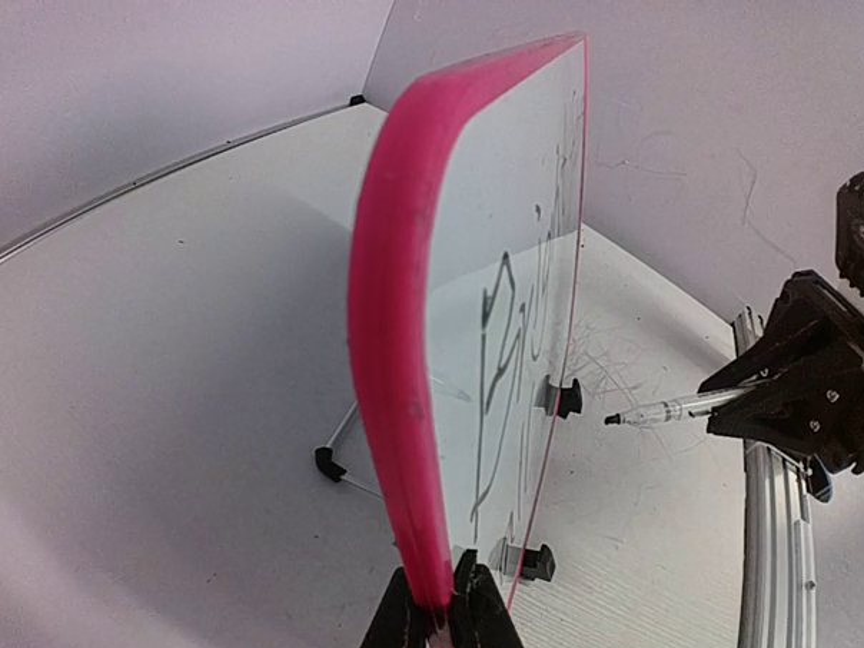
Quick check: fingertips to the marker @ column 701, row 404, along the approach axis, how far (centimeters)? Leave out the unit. 9.7
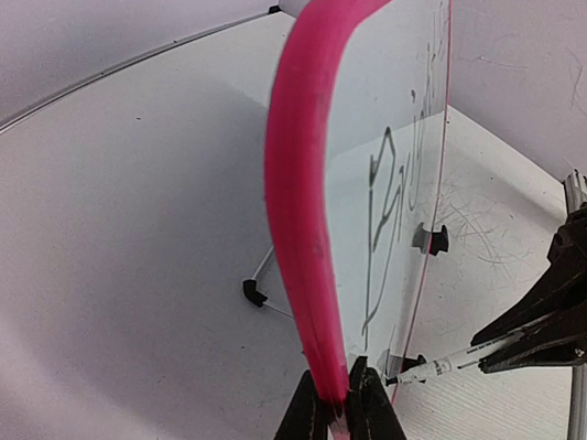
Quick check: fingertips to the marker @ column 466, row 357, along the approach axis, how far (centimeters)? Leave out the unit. 6.3
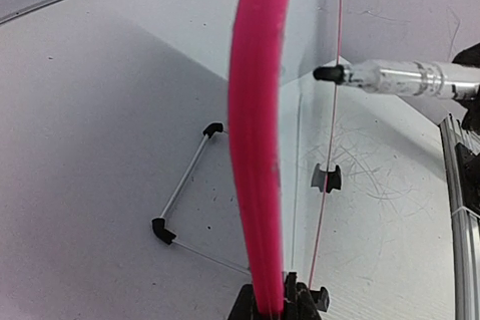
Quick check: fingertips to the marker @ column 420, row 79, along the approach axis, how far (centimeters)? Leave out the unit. 1.2
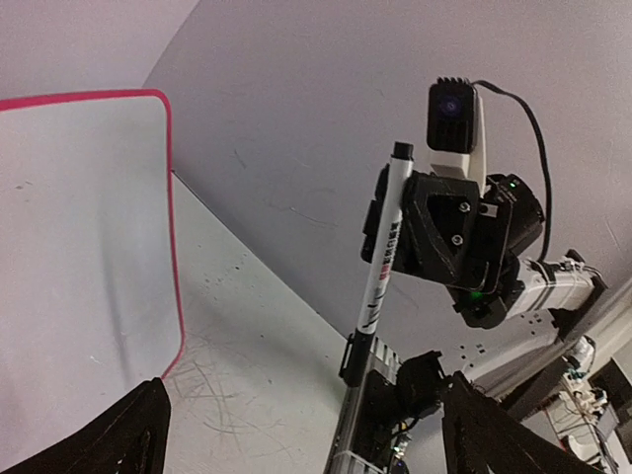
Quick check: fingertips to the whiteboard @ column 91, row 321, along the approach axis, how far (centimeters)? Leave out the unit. 9.2
